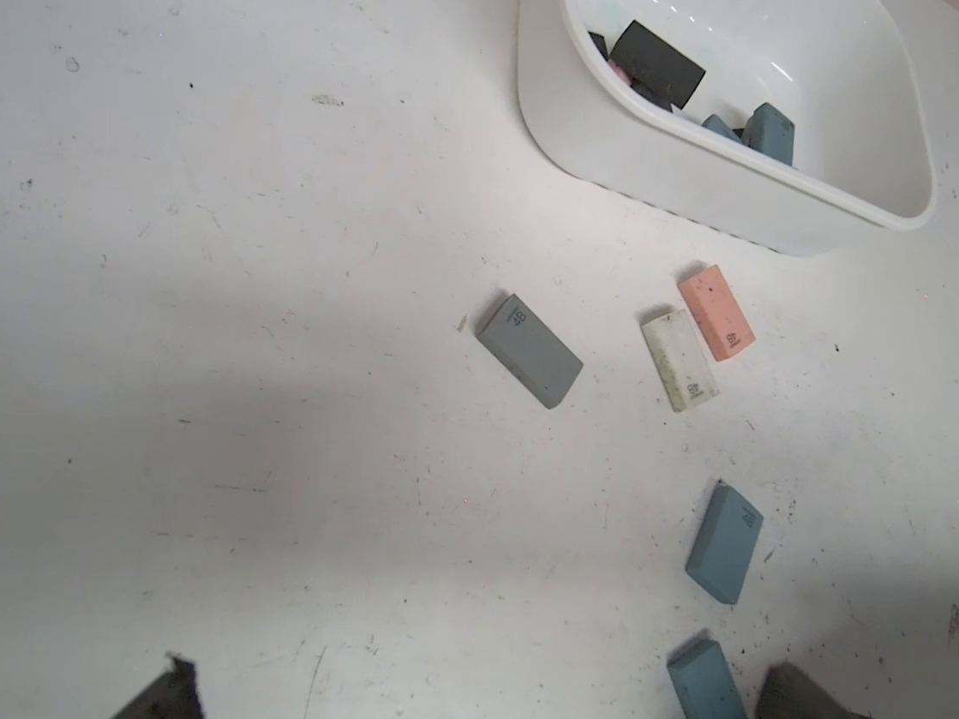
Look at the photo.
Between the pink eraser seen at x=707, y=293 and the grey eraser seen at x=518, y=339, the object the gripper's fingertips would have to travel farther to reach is the pink eraser.
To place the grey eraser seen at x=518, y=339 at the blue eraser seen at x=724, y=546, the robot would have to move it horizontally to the right in the image.
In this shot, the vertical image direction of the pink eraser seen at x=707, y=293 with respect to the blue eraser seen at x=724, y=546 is up.
